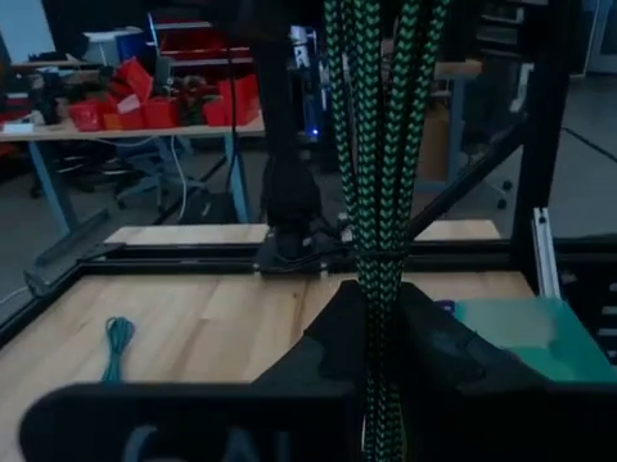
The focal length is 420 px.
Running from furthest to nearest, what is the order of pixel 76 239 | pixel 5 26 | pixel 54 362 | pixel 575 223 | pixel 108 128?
pixel 5 26, pixel 76 239, pixel 575 223, pixel 108 128, pixel 54 362

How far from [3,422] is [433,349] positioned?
0.556m

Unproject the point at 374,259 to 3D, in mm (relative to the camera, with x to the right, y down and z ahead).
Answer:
(15, 6, 92)

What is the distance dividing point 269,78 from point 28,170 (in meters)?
4.699

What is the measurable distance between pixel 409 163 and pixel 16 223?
3876 mm

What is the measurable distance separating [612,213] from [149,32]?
13.665 ft

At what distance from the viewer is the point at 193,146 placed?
410.4 centimetres

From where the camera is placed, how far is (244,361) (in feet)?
1.675

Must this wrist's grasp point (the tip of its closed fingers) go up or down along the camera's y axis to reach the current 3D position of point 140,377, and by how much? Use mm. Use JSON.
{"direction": "down", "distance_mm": 153}

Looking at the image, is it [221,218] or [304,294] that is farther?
[221,218]

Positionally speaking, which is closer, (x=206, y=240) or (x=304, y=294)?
(x=304, y=294)

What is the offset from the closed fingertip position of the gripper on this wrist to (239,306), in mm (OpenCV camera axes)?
(-118, 89, 505)

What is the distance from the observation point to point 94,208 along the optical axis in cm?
333.0

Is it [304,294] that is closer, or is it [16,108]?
[304,294]

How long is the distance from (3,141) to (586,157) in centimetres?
412.3

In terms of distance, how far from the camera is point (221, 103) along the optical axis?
6.769 feet

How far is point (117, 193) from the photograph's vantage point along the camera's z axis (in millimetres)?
3514

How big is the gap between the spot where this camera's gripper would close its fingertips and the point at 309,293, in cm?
52.3

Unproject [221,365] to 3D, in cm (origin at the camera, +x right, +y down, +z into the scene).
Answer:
(-10.3, 16.1, 50.8)

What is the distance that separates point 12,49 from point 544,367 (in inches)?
222.46

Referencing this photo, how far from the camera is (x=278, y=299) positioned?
2.024ft

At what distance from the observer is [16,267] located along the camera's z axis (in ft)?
8.703

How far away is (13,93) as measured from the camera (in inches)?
95.96

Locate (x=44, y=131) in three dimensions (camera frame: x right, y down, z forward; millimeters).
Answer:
(-1378, -522, 2298)

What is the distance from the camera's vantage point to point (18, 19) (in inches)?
176.17

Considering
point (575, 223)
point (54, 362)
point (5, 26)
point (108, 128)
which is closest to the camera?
point (54, 362)

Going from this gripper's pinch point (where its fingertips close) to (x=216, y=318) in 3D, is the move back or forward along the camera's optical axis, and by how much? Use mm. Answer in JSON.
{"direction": "forward", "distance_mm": 483}
